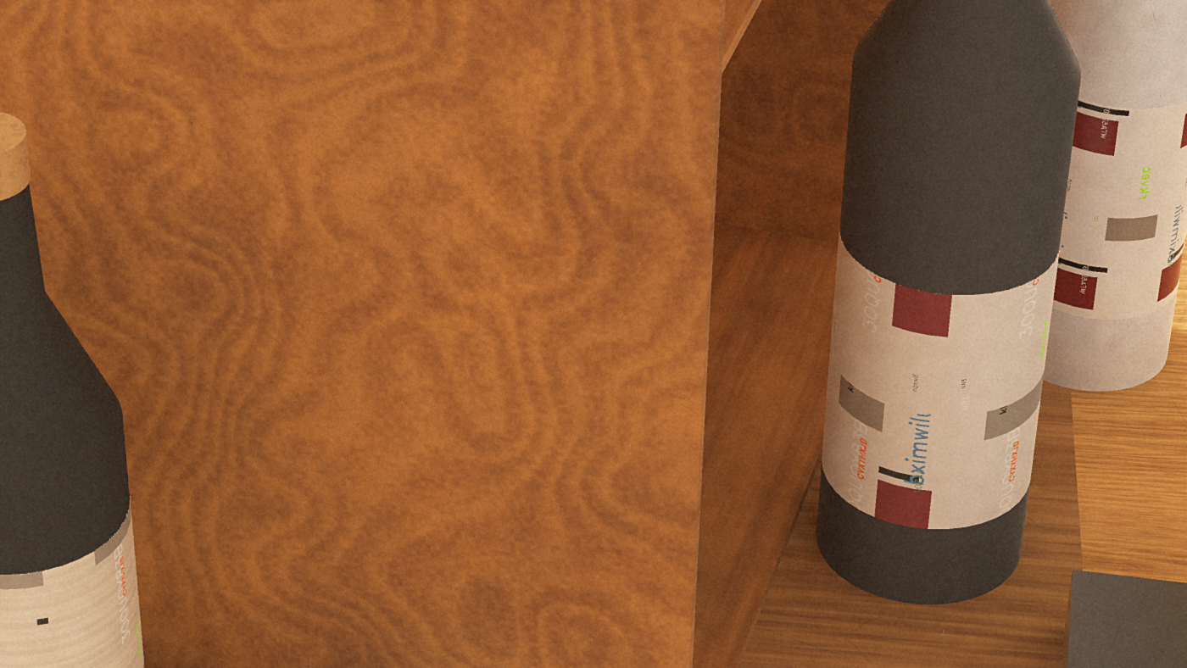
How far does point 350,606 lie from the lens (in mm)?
1131

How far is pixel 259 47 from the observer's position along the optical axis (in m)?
1.005

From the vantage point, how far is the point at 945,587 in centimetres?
124.4

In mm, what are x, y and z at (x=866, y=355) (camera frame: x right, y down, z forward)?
(109, 9, 1195)

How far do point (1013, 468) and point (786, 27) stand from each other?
287mm

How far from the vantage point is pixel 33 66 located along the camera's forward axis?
3.399 ft

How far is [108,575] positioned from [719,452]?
1.198ft

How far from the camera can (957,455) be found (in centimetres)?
120.5

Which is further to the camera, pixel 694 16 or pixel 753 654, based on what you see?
pixel 753 654

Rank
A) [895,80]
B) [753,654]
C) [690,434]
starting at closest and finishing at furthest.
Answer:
1. [690,434]
2. [895,80]
3. [753,654]

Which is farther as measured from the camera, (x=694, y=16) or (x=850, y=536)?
(x=850, y=536)

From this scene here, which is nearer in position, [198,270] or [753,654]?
[198,270]

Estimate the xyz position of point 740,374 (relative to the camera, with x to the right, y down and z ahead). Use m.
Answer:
(0.068, 0.019, 1.375)

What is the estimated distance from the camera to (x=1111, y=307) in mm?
1353

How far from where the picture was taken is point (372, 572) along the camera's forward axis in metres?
1.118

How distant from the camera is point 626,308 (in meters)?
1.019

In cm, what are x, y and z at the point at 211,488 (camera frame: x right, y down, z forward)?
(-14.3, 5.8, 111.9)

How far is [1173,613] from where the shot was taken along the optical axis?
3.924 ft

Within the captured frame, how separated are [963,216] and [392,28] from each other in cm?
26.6

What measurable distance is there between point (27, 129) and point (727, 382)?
1.384 ft

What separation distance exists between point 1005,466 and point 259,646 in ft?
1.021

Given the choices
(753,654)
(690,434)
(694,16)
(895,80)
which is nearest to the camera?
(694,16)

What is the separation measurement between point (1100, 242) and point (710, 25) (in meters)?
0.432
